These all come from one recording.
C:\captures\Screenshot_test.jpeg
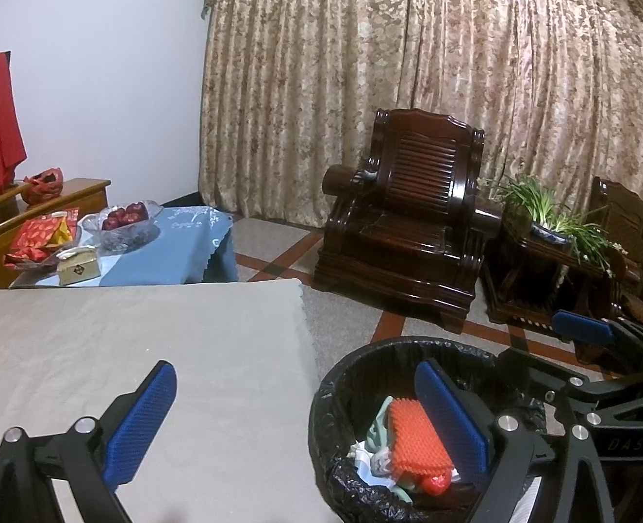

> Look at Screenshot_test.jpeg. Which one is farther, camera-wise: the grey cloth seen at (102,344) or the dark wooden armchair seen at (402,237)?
the dark wooden armchair
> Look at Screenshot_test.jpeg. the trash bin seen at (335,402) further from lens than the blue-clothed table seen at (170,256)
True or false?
false
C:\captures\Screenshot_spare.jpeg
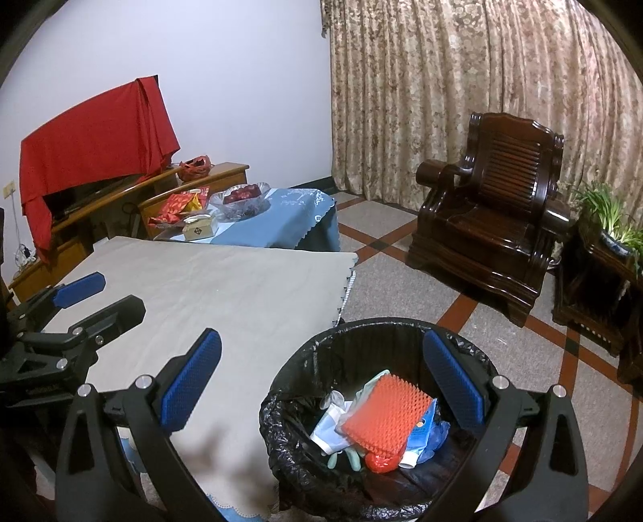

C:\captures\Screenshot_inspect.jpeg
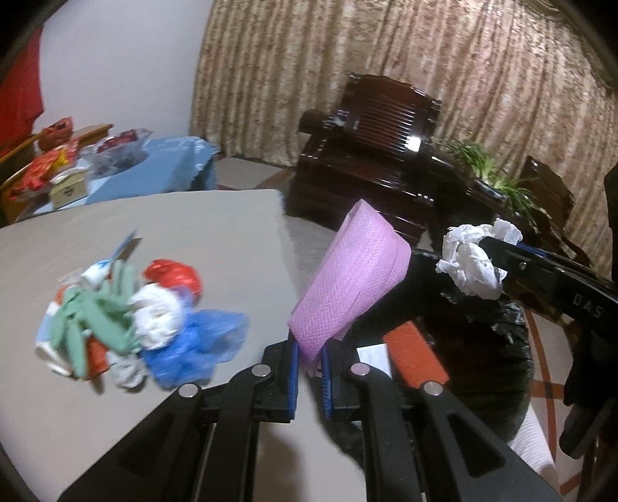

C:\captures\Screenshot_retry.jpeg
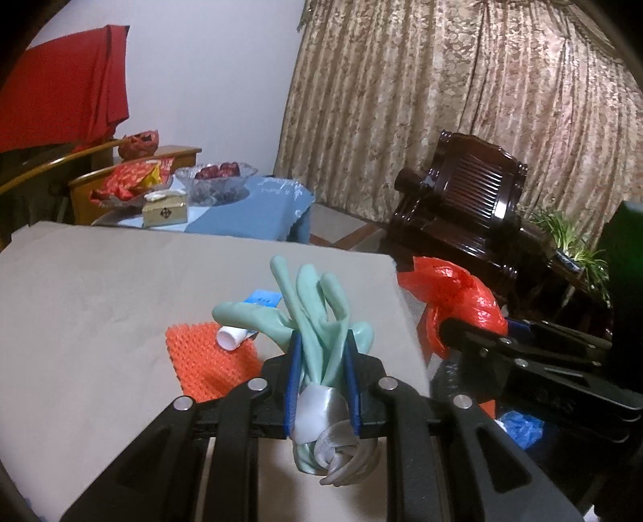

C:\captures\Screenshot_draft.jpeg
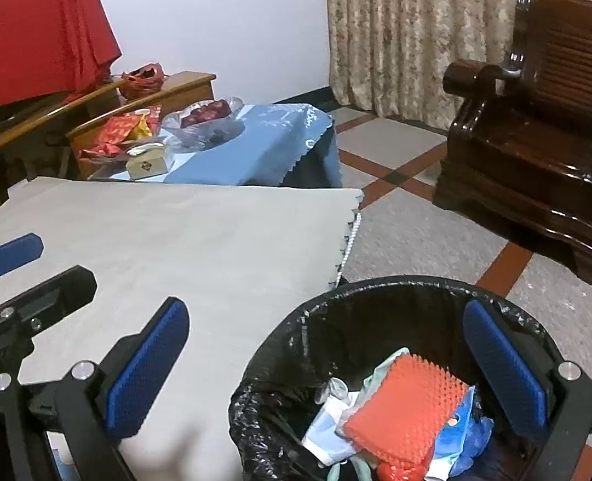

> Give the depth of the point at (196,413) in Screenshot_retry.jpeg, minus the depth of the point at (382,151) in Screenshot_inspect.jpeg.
-4.7 ft
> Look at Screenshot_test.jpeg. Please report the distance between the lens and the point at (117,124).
5.0 ft
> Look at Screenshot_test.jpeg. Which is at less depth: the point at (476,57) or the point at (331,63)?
the point at (476,57)
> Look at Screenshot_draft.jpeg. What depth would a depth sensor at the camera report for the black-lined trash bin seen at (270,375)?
1.1 ft
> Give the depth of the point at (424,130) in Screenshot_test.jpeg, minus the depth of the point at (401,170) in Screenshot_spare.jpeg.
-1.4 ft
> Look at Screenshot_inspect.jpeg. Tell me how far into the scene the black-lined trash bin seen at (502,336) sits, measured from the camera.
0.9 ft
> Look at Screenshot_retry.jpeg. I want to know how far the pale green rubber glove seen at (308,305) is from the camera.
0.4 ft
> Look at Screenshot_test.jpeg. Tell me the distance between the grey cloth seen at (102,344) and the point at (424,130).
6.2 ft
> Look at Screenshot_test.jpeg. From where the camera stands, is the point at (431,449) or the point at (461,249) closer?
the point at (431,449)
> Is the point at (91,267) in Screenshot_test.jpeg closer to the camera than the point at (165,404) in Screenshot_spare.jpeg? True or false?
false
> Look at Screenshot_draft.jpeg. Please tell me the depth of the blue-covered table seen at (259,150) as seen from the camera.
2.8 ft
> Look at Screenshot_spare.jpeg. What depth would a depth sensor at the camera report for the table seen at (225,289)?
1.9 ft
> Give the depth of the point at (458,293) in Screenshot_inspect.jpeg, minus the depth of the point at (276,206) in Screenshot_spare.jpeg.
-2.2 ft
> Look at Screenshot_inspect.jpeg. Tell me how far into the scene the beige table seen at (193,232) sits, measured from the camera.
1.1 ft
